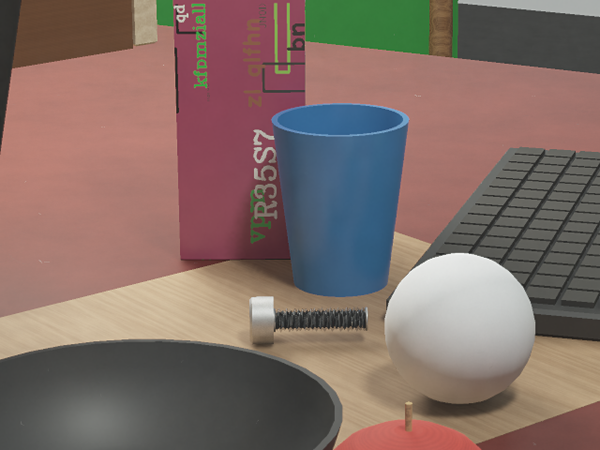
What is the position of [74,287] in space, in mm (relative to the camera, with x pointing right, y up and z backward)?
(-119, -33, -1058)

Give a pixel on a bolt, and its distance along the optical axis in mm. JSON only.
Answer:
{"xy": [311, 321], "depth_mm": 967}

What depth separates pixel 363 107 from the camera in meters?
1.06

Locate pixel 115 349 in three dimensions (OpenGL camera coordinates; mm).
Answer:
(-77, -52, -840)

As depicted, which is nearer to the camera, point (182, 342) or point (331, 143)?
point (182, 342)

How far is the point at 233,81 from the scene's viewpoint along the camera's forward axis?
1.07 m

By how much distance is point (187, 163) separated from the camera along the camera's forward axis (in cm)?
108.3

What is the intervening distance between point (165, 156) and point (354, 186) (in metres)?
0.32

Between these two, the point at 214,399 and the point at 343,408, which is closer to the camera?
the point at 214,399

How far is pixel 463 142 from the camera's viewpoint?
52.64 inches

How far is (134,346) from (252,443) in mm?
69

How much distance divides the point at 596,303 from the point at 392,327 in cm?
14.7

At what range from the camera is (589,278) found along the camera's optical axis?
101.2 cm

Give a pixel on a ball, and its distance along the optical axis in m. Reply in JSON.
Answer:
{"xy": [459, 328], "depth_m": 0.860}

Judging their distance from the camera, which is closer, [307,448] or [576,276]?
[307,448]

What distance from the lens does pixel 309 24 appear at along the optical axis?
2381mm

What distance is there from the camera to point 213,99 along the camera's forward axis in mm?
1073

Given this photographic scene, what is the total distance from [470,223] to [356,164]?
0.12 meters

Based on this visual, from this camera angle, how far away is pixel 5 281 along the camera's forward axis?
1.07 meters
